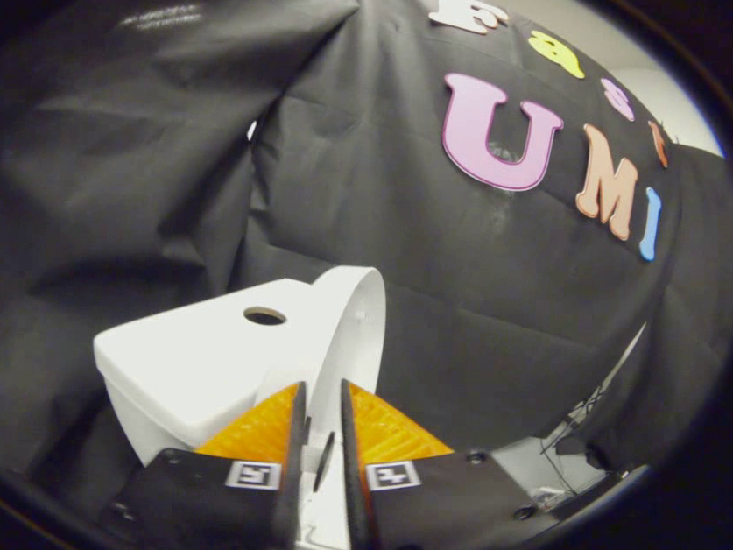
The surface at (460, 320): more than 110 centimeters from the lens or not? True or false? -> false
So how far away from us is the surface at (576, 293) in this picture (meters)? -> About 0.649 meters from the camera.
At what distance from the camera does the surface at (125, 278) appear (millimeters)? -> 257 millimeters.
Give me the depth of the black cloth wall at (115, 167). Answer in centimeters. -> Estimated at 19.6 centimeters.
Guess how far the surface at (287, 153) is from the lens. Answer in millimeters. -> Roughly 524 millimeters.
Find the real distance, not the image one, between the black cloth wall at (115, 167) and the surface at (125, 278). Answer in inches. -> 6.1 inches
